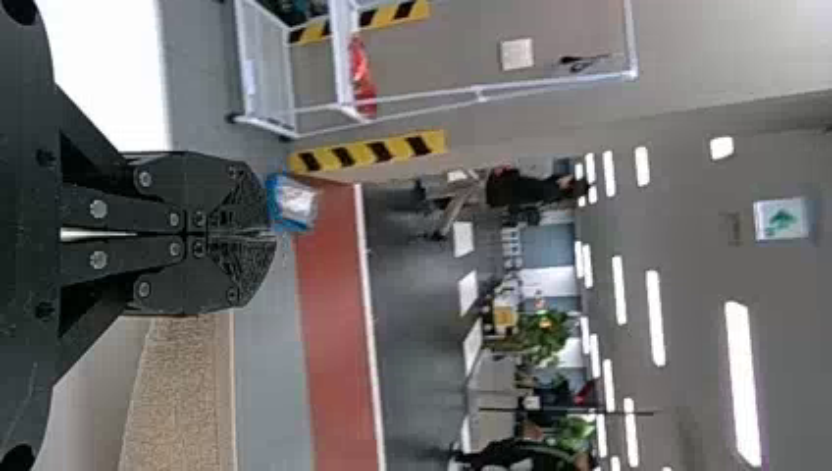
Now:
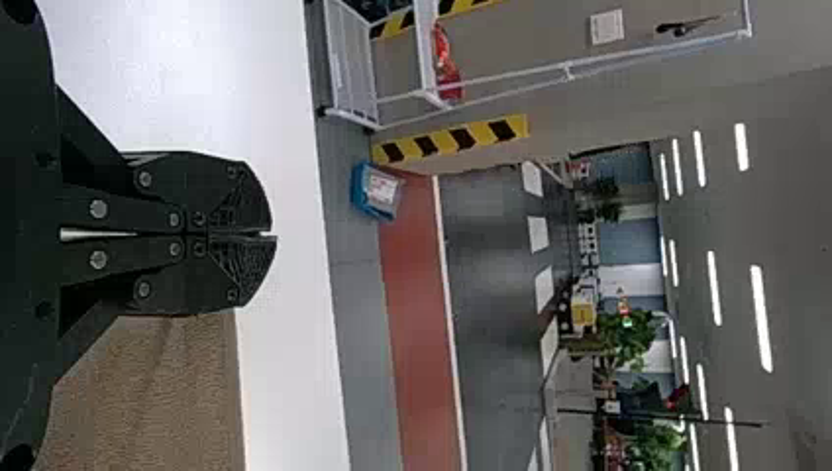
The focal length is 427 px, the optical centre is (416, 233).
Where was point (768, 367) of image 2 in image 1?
[660, 362]
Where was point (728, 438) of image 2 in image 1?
[628, 426]
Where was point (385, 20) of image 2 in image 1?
[304, 26]
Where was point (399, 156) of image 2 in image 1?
[316, 165]
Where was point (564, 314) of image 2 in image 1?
[487, 316]
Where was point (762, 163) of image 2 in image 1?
[660, 182]
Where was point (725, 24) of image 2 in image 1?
[614, 63]
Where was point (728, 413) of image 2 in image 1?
[629, 403]
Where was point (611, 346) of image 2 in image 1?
[529, 346]
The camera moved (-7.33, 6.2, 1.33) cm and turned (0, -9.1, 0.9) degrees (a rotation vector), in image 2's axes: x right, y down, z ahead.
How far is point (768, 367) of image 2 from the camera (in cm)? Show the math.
Same point in image 1: (660, 362)
Lens distortion: small
Without the rotation = (660, 362) rotated by (0, 9.1, -0.9) degrees = (762, 372)
Shift in x = 762 - 768 = -6 px, too small to triangulate
Estimated depth ≈ 490.1 cm
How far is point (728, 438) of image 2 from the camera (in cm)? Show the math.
Same point in image 1: (628, 426)
Lens distortion: small
Without the rotation = (628, 426) rotated by (0, 9.1, -0.9) degrees = (724, 441)
Shift in x = 724 - 728 = -4 px, too small to triangulate
Estimated depth ≈ 684.0 cm
